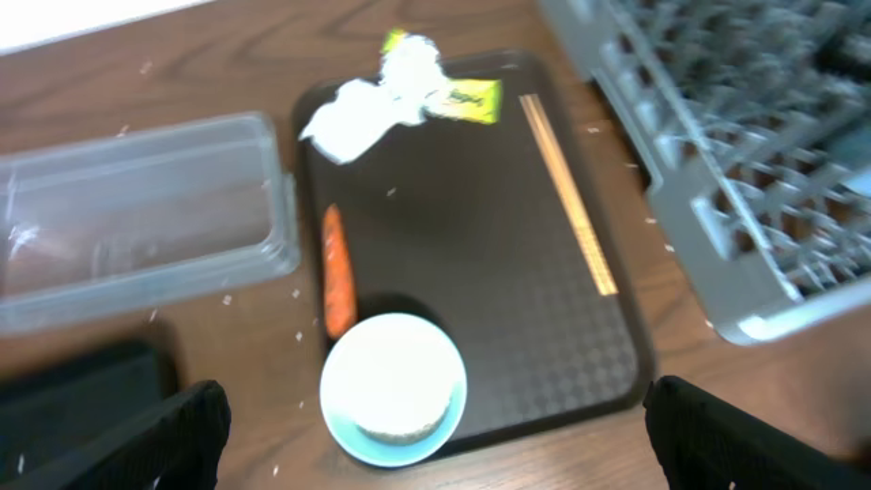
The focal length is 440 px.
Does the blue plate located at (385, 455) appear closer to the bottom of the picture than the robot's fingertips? yes
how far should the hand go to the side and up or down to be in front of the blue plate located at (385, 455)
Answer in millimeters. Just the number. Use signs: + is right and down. (-44, +244)
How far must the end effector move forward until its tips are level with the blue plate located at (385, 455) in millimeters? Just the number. 180
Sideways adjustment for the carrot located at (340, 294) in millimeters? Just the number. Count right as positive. -89
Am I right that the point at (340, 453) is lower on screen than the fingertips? yes
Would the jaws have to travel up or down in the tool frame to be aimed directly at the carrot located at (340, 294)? down
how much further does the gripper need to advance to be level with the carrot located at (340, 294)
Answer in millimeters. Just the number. 272
